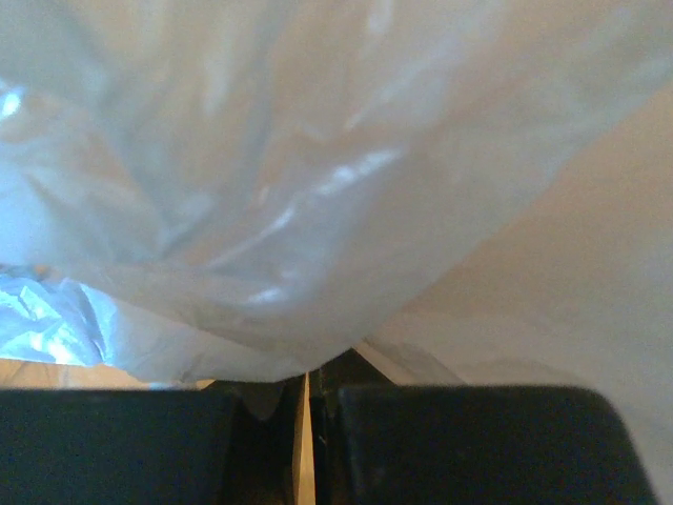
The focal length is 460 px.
How far do you reckon the point at column 267, row 469 is from the point at column 47, row 201?
1) 10 centimeters 2) 14 centimeters 3) 7 centimeters 4) 5 centimeters
1
i need the depth for the point at column 56, row 456
3 centimeters
Distance of the point at column 497, row 330 from camera < 22 centimeters?
1) No 2) Yes
2
Compute the depth of the point at column 201, row 271 in camera coordinates.
1) 12 centimeters 2) 7 centimeters
1
What's the distance to the point at column 47, row 201 from the camera position?
1) 3 centimeters 2) 11 centimeters 3) 6 centimeters
2
What's the distance to the point at column 267, row 469 from the camera position?
1) 4 centimeters 2) 5 centimeters
2
Depth of the point at column 86, row 328 from the viewer?
1) 12 centimeters 2) 5 centimeters 3) 8 centimeters 4) 20 centimeters
1
